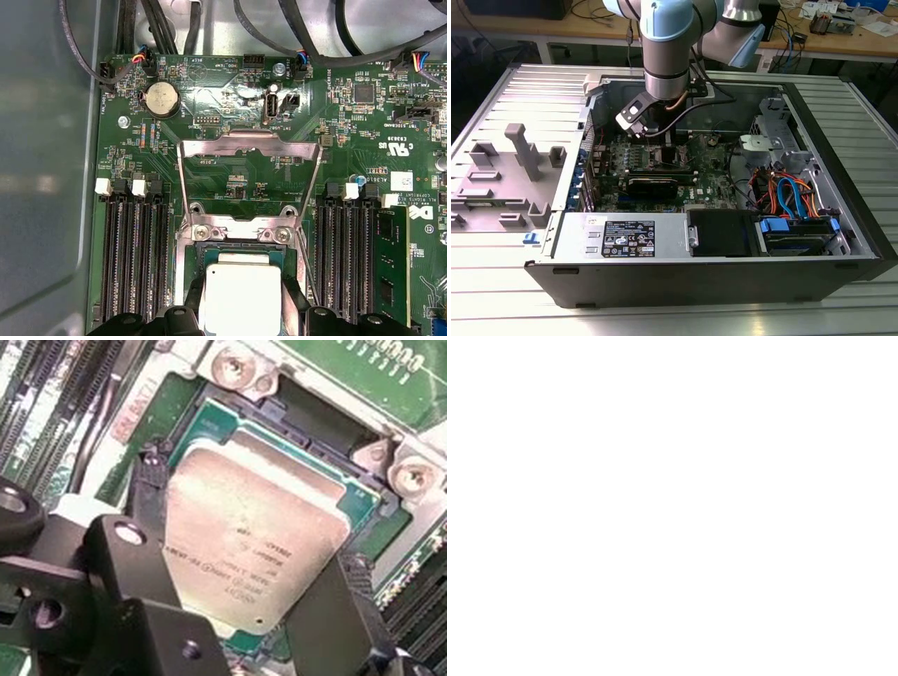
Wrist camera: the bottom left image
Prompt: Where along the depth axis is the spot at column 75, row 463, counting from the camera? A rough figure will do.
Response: 15 centimetres.

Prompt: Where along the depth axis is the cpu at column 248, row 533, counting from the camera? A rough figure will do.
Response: The camera is 15 centimetres from the cpu at column 248, row 533.

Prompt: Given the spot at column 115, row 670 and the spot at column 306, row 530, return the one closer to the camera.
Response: Going with the spot at column 115, row 670.

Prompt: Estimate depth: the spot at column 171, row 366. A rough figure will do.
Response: Roughly 14 centimetres from the viewpoint.

